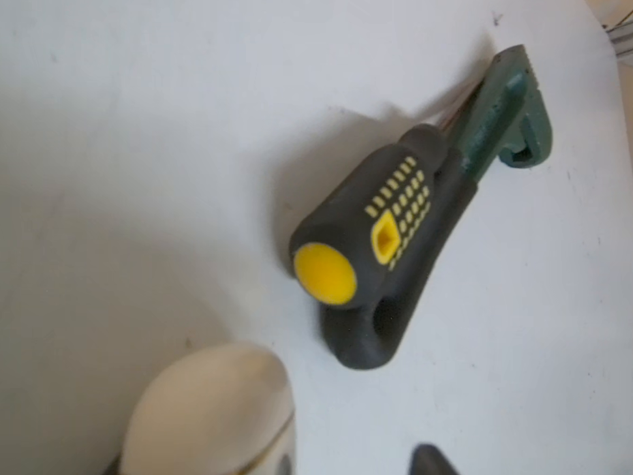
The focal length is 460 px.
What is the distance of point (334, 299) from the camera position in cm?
12.5

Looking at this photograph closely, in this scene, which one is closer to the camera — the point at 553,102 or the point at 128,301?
the point at 128,301

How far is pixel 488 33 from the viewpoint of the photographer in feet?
0.943

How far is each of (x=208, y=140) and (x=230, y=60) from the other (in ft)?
0.080

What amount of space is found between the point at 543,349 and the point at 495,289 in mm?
76

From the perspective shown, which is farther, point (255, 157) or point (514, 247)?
point (514, 247)

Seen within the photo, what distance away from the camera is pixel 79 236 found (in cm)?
9.1

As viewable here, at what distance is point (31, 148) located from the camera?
0.085 m

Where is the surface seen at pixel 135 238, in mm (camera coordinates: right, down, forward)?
(-41, 0, 100)

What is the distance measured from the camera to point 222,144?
0.121 meters

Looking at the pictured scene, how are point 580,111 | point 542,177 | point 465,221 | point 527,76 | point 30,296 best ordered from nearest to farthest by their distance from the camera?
1. point 30,296
2. point 465,221
3. point 527,76
4. point 542,177
5. point 580,111

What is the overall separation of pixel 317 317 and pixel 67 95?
91mm

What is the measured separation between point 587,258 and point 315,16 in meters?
0.347

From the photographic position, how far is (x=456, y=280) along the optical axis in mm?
219

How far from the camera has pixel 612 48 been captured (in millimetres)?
626

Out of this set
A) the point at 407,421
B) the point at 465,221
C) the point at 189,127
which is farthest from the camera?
the point at 465,221

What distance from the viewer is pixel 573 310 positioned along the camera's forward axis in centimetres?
35.7

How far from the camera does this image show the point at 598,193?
468mm

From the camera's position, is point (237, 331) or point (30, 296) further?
point (237, 331)

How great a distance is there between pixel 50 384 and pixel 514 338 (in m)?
0.241

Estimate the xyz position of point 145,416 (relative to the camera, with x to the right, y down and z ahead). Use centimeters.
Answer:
(-3.0, 2.9, 8.0)

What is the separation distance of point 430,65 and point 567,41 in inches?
12.23

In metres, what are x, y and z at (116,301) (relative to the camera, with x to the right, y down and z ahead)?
(-0.043, 0.013, 0.096)
